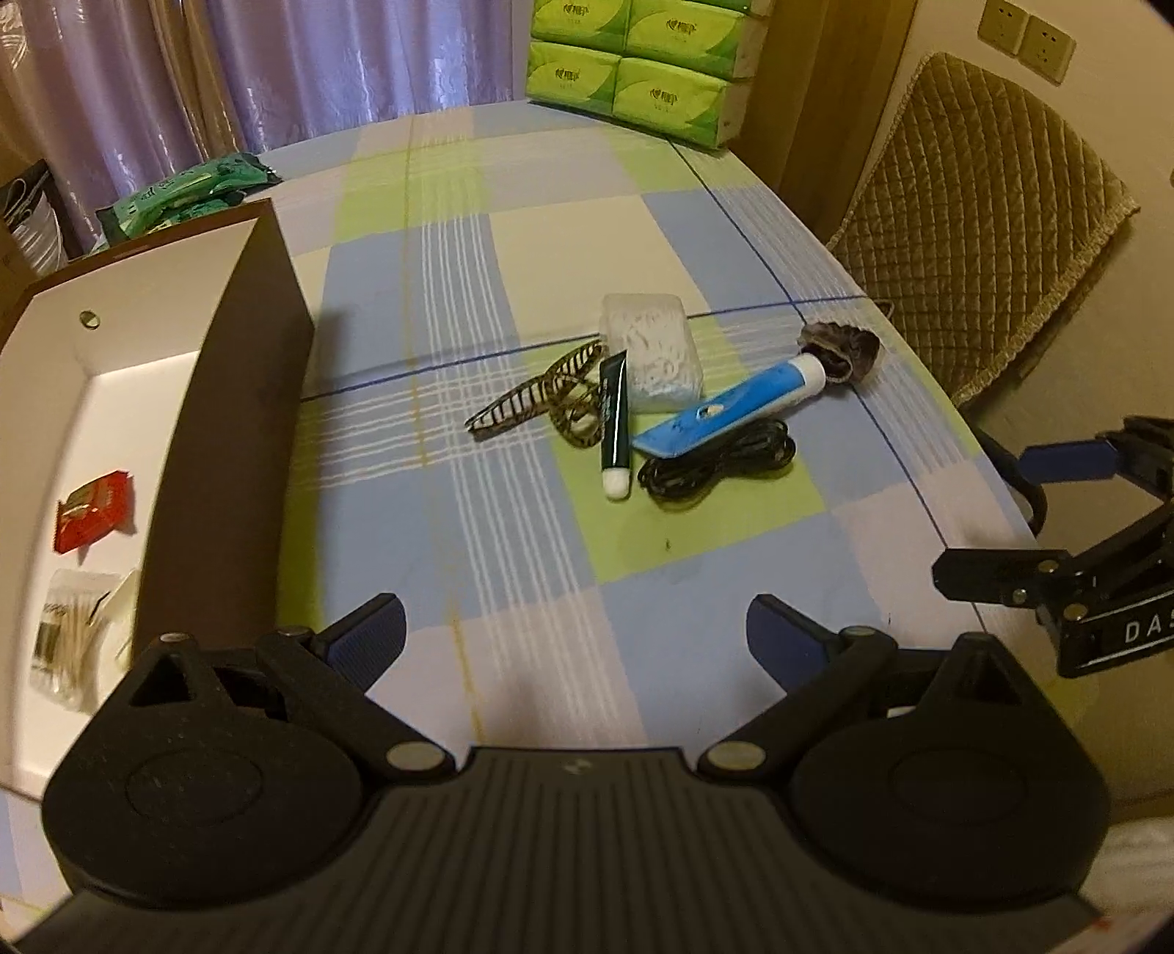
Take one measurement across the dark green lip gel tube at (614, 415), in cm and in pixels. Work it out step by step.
Real size ≈ 8.3 cm
Opposite edges: (614, 354), (616, 500)
Size in pixels = √((616 - 614)² + (500 - 354)²) = 146 px
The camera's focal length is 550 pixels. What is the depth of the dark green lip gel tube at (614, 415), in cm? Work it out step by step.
Depth = focal length · real size / size in pixels = 550 · 8.3 / 146 = 31.3 cm
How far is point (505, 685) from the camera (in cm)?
24.6
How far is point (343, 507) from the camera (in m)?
0.29
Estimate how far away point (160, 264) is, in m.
0.28
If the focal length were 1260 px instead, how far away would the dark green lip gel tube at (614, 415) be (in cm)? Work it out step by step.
Depth = focal length · real size / size in pixels = 1260 · 8.3 / 146 = 71.6 cm
